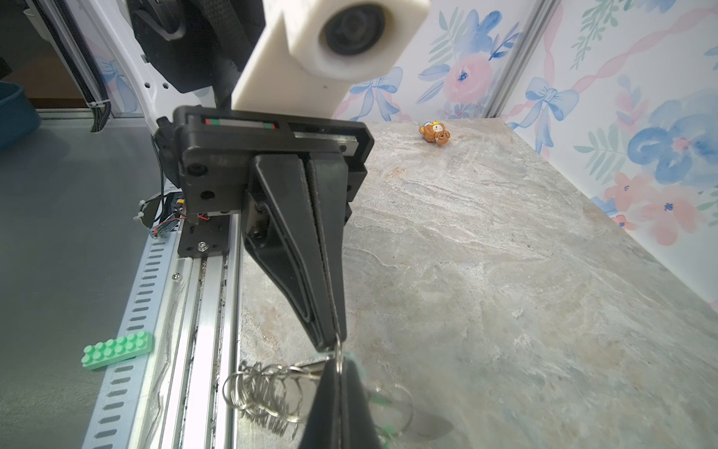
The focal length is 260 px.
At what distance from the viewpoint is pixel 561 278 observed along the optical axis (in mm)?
446

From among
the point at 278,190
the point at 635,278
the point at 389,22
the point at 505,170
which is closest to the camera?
the point at 389,22

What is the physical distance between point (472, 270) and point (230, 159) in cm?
40.9

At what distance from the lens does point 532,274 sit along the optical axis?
44.3 cm

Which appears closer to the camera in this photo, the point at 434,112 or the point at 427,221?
the point at 427,221

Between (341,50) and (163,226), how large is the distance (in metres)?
0.419

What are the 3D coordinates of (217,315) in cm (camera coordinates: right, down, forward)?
(-18.5, 11.1, 32.6)

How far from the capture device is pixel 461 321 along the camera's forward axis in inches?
14.54

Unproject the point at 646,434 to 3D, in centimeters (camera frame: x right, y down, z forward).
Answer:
(32.6, 22.3, 31.6)

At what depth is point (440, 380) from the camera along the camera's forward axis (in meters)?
0.316

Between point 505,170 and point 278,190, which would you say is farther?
point 505,170

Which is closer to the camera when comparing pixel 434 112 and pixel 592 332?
pixel 592 332

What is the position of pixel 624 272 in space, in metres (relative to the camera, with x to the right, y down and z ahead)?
(0.457, 0.077, 0.478)

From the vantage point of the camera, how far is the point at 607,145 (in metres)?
0.590

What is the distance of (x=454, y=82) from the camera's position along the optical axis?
29.47 inches

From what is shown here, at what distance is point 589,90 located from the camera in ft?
2.002

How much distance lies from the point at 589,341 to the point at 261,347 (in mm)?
447

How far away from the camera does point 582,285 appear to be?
0.443 m

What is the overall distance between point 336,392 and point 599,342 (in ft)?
1.549

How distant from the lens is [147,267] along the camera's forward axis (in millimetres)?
350

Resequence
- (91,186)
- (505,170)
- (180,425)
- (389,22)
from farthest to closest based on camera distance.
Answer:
(505,170) → (91,186) → (180,425) → (389,22)

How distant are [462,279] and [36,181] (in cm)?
73.6

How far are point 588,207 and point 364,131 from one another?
64.8 centimetres
